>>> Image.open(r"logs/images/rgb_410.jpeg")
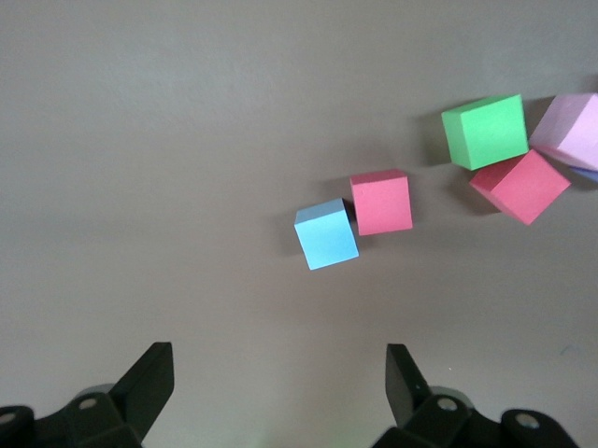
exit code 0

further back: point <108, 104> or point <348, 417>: point <348, 417>
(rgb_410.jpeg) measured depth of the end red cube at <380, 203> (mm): 406
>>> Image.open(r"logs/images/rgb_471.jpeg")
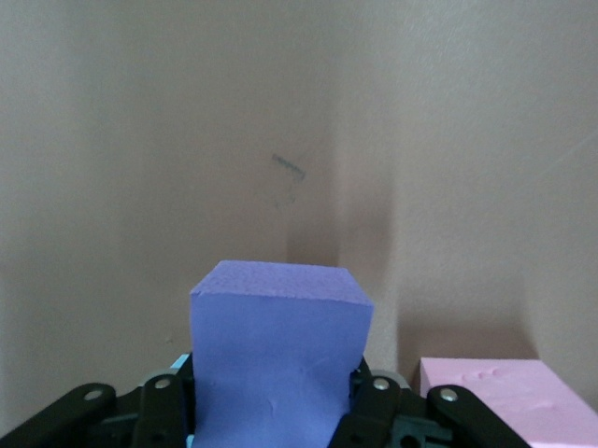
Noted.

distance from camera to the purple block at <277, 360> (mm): 120
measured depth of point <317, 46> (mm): 180
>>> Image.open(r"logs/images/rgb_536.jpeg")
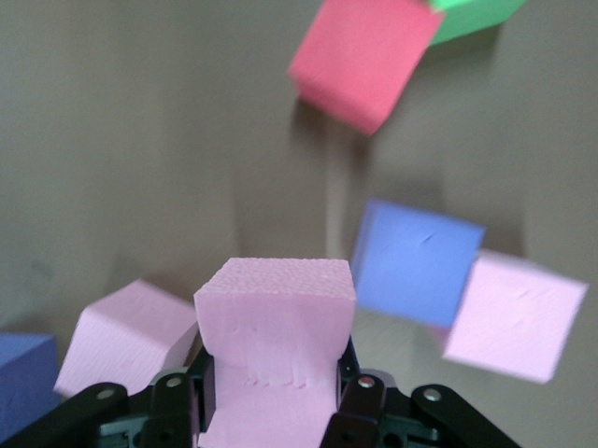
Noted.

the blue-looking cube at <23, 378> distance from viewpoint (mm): 269
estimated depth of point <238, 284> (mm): 139
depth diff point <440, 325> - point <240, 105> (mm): -51
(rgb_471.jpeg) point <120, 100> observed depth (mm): 195
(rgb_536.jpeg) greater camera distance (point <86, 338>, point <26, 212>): point <26, 212>
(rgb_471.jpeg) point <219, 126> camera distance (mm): 190
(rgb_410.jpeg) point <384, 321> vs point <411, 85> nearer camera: point <411, 85>
